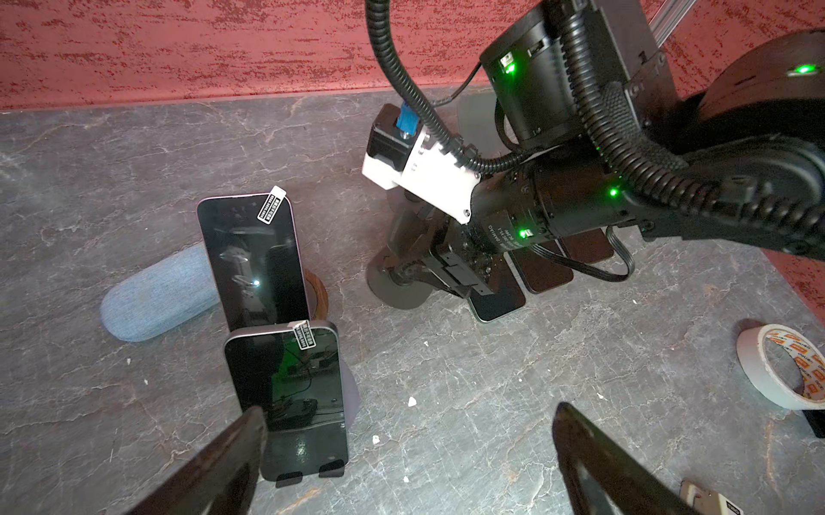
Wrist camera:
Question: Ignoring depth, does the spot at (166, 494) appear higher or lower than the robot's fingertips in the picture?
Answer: lower

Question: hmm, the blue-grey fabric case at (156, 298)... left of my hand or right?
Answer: left

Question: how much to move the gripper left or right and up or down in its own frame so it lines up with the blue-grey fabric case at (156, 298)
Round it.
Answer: 10 in to the left, then 3 in down

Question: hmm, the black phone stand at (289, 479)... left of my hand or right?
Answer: left

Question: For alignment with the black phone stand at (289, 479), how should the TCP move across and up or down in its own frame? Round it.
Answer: 4 in to the left, then 7 in down

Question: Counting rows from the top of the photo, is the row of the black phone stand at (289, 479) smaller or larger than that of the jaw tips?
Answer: larger

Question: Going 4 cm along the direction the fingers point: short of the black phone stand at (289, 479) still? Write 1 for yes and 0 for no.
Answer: 1

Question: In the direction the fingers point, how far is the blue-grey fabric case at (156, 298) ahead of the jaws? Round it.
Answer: 7 in

